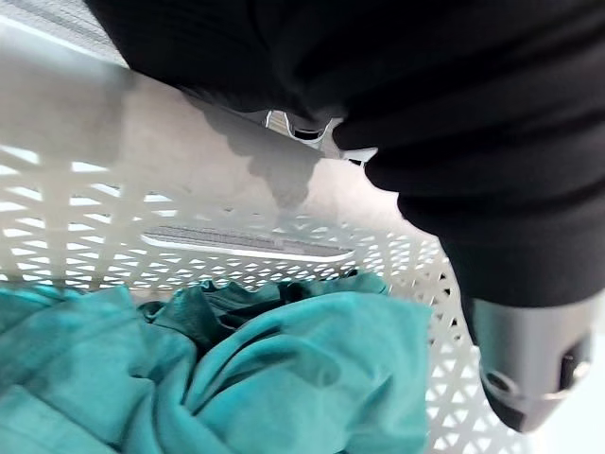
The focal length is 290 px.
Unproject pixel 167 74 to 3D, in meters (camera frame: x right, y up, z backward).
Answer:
(-0.034, 0.039, -0.069)

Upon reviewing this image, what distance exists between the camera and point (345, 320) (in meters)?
0.146

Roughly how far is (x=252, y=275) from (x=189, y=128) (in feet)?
0.340

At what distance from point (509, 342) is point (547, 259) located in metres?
0.029

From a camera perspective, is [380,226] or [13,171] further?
[380,226]

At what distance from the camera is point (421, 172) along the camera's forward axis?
51mm

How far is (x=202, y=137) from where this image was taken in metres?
0.079

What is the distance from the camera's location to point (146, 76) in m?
0.067

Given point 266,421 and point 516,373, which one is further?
point 266,421

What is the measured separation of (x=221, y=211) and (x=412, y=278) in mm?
192

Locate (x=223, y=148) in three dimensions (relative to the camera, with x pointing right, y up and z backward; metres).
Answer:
(-0.025, 0.025, -0.083)

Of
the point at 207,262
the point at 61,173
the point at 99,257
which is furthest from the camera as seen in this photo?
the point at 207,262

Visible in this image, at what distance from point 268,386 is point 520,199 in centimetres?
10.8

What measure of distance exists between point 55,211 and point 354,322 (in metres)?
0.127

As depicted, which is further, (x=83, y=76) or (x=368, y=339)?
(x=368, y=339)

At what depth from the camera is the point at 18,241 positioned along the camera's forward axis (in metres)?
0.085

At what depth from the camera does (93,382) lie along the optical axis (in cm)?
9.4

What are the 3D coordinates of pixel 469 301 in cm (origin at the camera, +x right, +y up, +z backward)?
(3.9, -1.6, -7.0)

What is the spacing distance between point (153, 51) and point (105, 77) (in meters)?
0.013

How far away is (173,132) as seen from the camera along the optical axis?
0.074 meters

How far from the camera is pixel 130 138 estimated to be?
69mm

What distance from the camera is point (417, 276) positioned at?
0.792ft

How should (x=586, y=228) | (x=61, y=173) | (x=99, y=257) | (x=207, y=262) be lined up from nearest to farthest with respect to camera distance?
(x=586, y=228) → (x=61, y=173) → (x=99, y=257) → (x=207, y=262)
